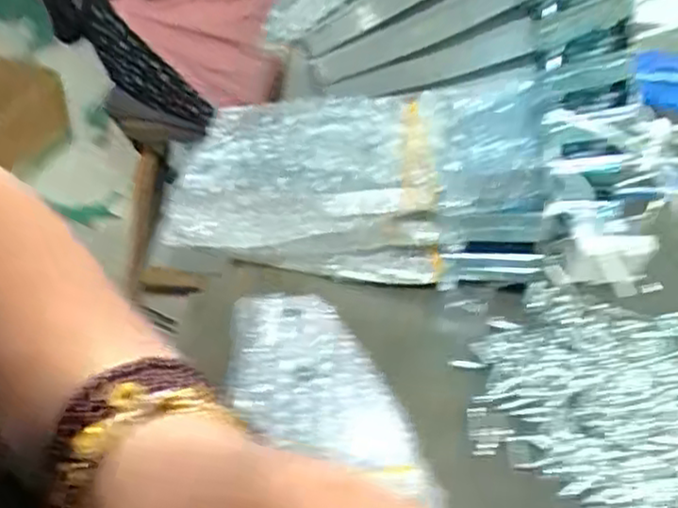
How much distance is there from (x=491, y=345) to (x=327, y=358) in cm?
8.1

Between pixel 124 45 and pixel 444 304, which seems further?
pixel 124 45

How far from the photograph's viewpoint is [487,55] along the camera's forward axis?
1.111 ft

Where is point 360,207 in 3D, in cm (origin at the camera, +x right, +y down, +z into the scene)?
(0.9, -2.0, 30.8)

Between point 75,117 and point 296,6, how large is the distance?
62.43 inches

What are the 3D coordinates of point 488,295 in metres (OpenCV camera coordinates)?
(0.073, 0.020, 0.344)

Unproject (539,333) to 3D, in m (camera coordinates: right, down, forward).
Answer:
(0.093, 0.037, 0.327)

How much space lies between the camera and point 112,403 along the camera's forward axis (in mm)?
188

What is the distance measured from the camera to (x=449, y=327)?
1.088 feet

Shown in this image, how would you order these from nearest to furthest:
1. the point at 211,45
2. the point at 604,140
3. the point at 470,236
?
1. the point at 470,236
2. the point at 604,140
3. the point at 211,45

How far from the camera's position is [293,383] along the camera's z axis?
0.904ft

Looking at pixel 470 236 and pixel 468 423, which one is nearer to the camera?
pixel 468 423

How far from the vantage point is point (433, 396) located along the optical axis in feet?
0.985

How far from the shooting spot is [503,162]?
28.6cm

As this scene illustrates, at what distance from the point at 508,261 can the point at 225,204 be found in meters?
0.134

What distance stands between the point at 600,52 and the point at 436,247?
12.0 centimetres

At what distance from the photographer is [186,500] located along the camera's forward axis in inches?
6.21

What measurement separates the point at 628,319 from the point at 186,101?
73.1cm

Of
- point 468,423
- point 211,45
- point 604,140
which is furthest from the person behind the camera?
point 211,45

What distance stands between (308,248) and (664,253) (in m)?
0.182

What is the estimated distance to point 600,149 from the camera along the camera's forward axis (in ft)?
1.180

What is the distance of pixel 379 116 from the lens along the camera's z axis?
0.333m

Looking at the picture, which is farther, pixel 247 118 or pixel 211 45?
pixel 211 45
